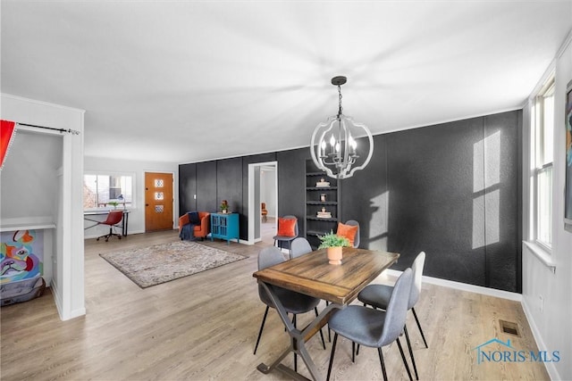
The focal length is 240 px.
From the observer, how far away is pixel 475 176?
3312 mm

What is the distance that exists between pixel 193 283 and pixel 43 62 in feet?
10.00

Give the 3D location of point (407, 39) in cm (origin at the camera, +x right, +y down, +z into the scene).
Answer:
(80, -99, 157)

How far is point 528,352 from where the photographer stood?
209 centimetres

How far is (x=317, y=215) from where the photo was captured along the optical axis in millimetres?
4977

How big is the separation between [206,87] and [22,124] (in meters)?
1.93

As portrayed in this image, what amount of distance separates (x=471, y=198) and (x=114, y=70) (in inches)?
172

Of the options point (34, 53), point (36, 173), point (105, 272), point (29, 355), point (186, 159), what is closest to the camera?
point (34, 53)

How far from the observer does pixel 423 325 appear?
2.51 m

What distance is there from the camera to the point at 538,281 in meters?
2.28

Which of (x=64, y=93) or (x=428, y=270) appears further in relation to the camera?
(x=428, y=270)

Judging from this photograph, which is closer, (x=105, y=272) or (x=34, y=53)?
(x=34, y=53)

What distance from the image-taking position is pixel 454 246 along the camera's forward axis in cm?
345

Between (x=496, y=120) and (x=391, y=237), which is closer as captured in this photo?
(x=496, y=120)

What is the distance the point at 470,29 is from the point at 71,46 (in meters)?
2.62

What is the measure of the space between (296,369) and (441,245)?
2.85m

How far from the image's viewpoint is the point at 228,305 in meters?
2.97

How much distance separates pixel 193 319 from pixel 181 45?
2.64m

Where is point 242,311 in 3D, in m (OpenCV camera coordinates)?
(-0.51, 1.43, 2.82)

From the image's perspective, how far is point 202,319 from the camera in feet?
8.69

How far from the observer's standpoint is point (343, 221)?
4543mm

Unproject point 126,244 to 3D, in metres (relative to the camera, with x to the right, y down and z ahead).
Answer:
(-4.06, 1.39, 6.10)

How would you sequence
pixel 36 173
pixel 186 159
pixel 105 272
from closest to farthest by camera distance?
pixel 36 173, pixel 105 272, pixel 186 159
